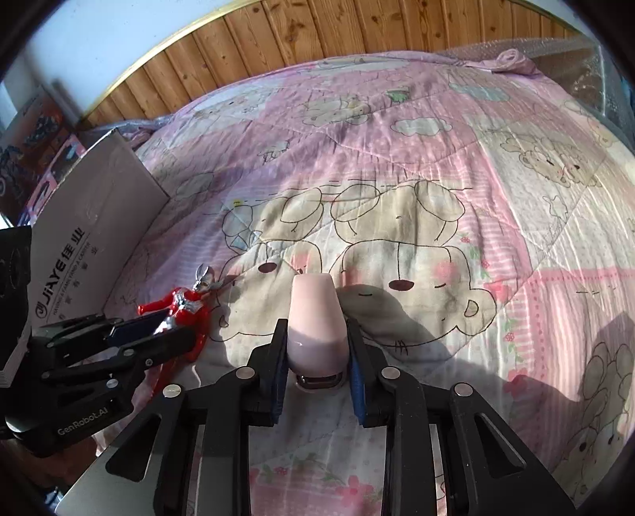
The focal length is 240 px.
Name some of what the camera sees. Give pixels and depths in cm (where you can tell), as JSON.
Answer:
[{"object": "pale pink stapler", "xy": [315, 317], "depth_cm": 9.5}, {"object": "pink quilt", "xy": [417, 167], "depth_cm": 17.9}, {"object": "white cardboard box", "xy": [91, 222]}]

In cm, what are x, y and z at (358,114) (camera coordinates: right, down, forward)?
(5.1, -17.3, 24.6)

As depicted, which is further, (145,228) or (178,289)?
(145,228)

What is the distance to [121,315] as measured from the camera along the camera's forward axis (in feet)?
0.590

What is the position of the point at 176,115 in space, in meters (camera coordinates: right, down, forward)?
(-0.386, -0.412, 0.512)

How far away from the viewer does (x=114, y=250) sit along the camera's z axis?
0.656 ft

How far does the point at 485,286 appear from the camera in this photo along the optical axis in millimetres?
117

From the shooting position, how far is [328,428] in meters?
0.102

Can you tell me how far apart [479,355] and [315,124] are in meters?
0.277

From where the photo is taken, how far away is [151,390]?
0.427ft

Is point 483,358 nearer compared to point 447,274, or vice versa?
point 483,358

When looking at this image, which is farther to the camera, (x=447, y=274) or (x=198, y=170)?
(x=198, y=170)

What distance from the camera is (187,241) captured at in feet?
0.667

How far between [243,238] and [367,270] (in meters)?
0.098

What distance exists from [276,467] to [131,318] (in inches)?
7.01

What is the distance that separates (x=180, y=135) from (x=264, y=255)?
42.3 centimetres

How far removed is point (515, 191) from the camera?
142 millimetres

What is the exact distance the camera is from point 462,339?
107mm
